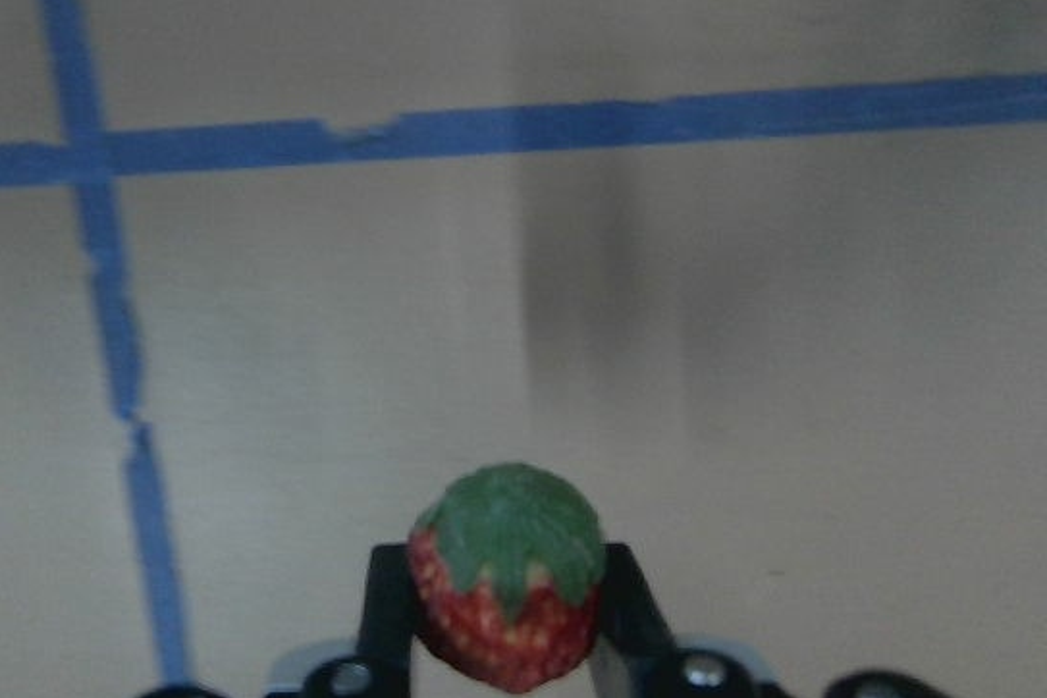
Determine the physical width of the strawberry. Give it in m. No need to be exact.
0.03 m
